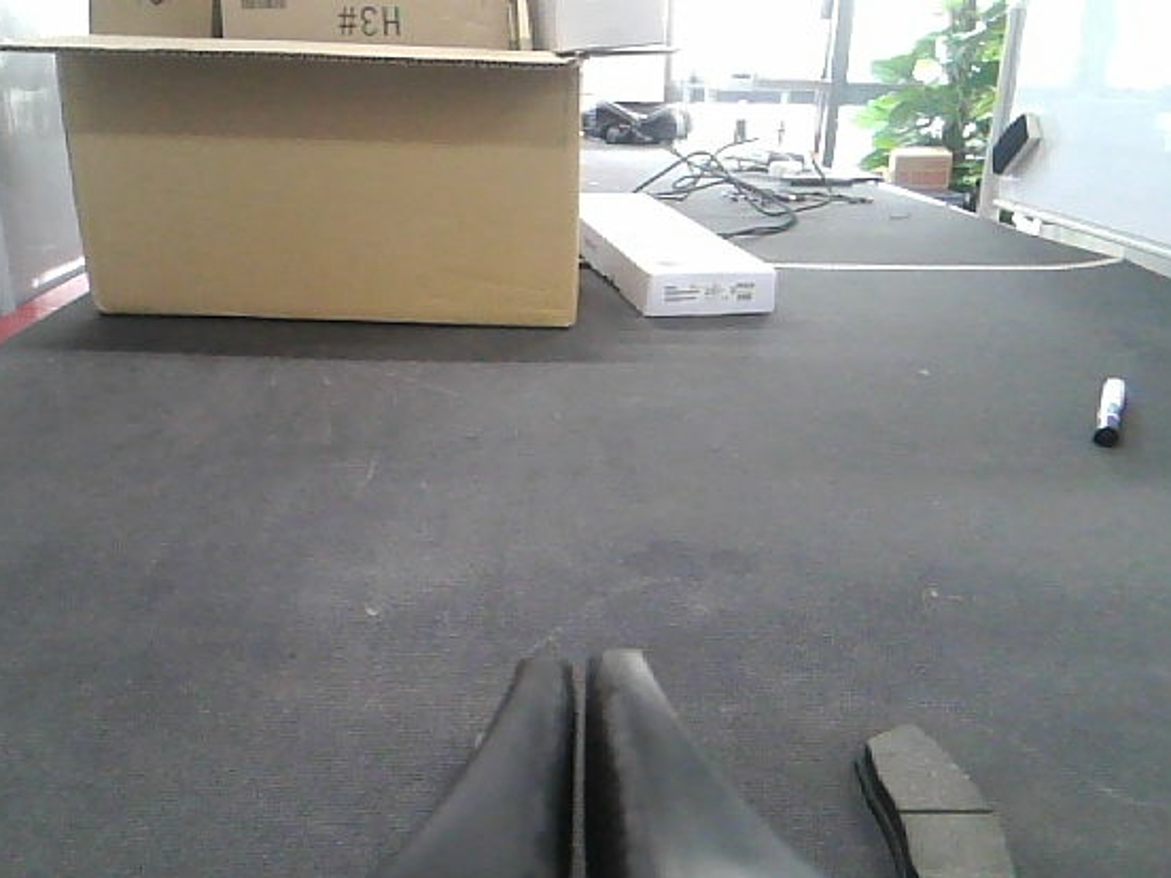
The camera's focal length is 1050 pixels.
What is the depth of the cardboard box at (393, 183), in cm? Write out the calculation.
Actual span ~ 44.8 cm
Edge pixels: (73, 173), (576, 189)
Span in the image = sqrt((576 - 73)**2 + (189 - 173)**2) = 503 px
Depth = focal length * actual span / span in the image = 1050 * 44.8 / 503 = 93.5 cm
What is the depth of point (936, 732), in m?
0.425
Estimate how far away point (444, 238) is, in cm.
97.6
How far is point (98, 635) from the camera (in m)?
0.476
